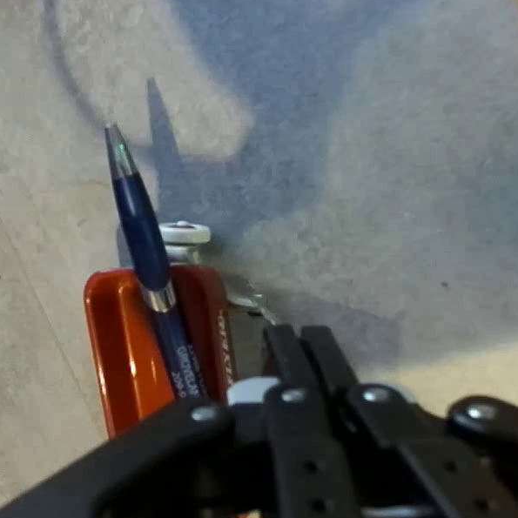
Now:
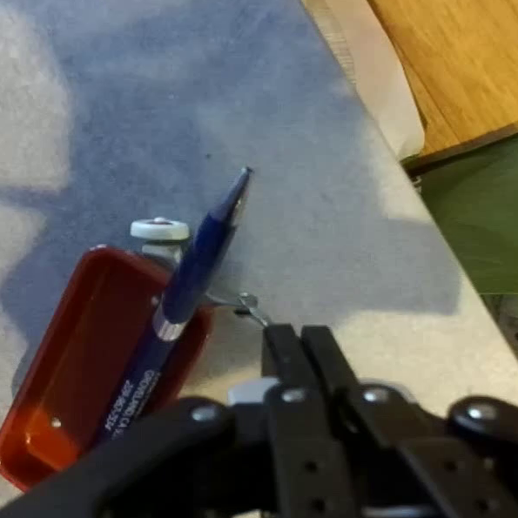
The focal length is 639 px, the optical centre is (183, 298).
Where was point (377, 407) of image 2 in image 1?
on the gripper
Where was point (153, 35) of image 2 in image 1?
[389, 144]
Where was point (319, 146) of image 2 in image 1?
out of view
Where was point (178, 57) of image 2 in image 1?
[418, 172]
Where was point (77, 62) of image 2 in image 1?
[297, 166]
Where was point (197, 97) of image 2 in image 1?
[436, 218]
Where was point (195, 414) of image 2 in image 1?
on the gripper
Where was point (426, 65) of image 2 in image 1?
out of view
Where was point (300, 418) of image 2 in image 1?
on the gripper
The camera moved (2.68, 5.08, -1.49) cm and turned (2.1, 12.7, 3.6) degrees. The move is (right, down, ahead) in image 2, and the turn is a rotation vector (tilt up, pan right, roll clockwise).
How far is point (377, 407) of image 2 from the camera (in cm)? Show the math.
In image 1: it moves with the camera, so can't triangulate
Estimated depth ≈ 12.4 cm
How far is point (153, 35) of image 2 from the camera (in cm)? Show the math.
In image 1: (389, 144)
Lens distortion: small
With the camera's turn undone = (389, 144) rotated by (-2.1, -12.7, -3.6) degrees = (231, 167)
Shift in y = 167 - 35 = 132 px
Pixels from centre = 167 - 298 = -131 px
Depth = (focal length · move down - pixels from centre · move ahead) / shift = (639 · 5.08 - (-131) · (-1.49)) / 132 = (3246.12 - 195.19) / 132 = 3050.93 / 132 = 23.1 cm
